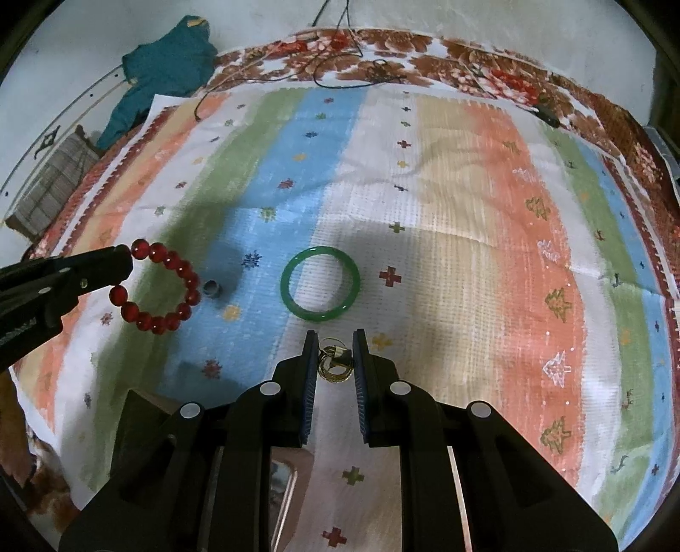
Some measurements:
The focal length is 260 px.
**What is the distance between the camera and the surface at <280, 89>? Say it as you would aloud.**
forty-seven centimetres

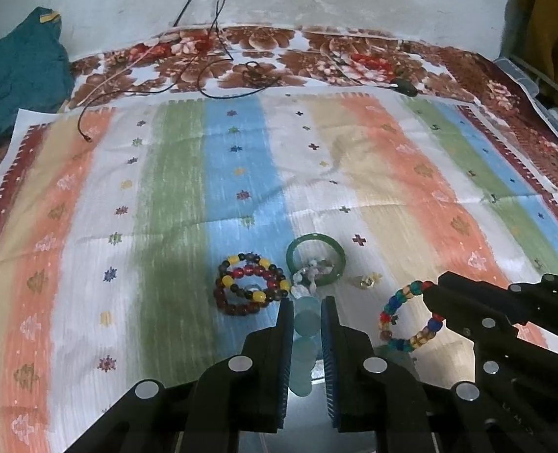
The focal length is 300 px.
**What is the distance between the camera and the surface at <320, 78>? Say it as you would aloud.**
seventy-four centimetres

